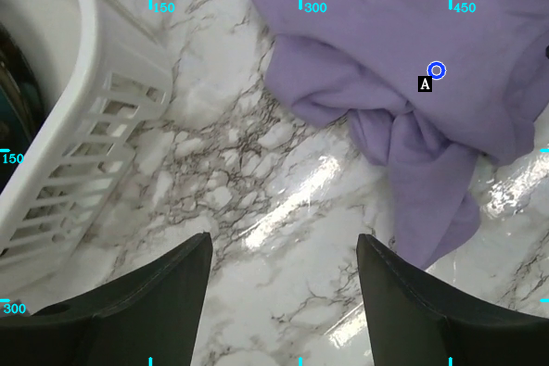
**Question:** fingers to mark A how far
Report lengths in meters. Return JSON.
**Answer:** {"estimate_m": 0.244}

